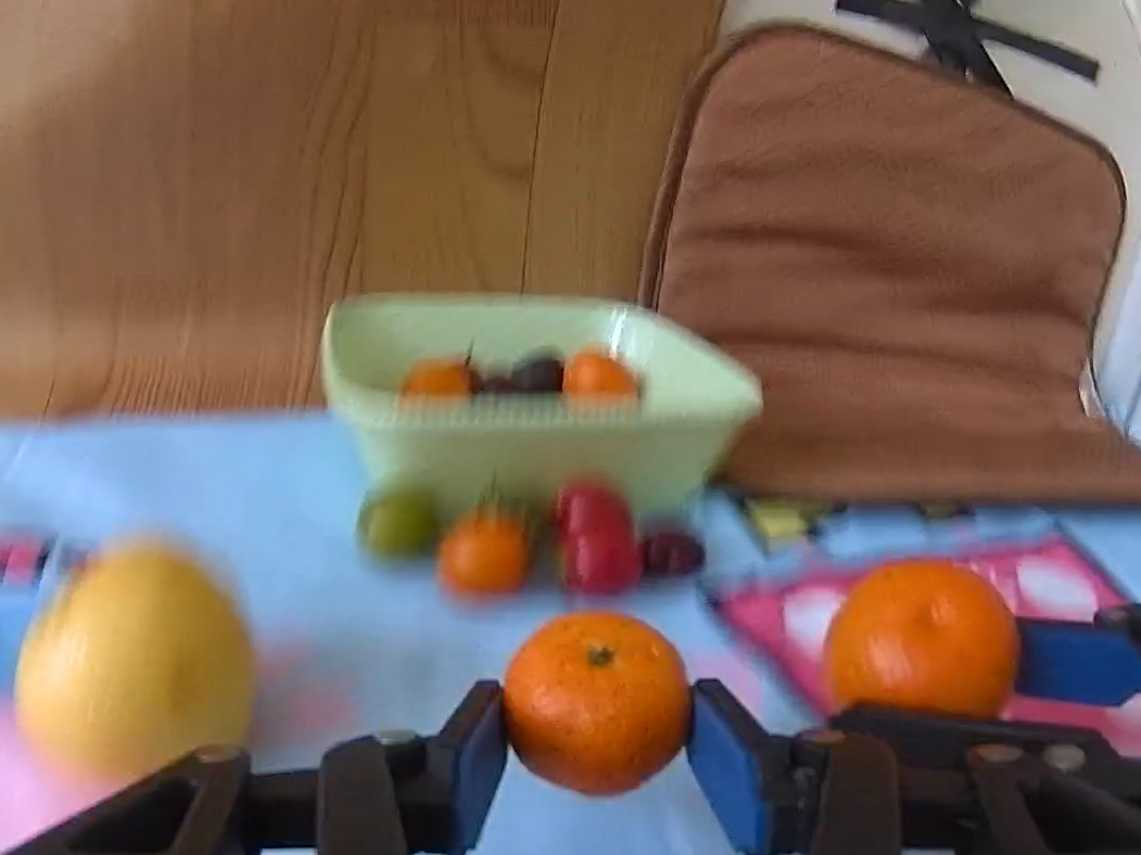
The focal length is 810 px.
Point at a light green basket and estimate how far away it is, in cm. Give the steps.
Position in the image: (535, 439)
Edge pixels: (326, 400), (757, 414)
Size in pixels = sqrt((757 - 326)^2 + (414 - 400)^2) = 431 px
True size: about 16.3 cm
Distance = focal length * true size / size in pixels = 810 * 16.3 / 431 = 30.6 cm
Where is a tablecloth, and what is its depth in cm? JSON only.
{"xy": [329, 483], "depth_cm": 31.9}
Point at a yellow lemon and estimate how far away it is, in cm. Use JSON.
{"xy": [136, 662], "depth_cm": 14.8}
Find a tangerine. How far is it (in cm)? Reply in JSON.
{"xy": [597, 702], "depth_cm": 14.0}
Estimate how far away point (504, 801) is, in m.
0.194
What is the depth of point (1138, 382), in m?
0.557
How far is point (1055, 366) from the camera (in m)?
0.535
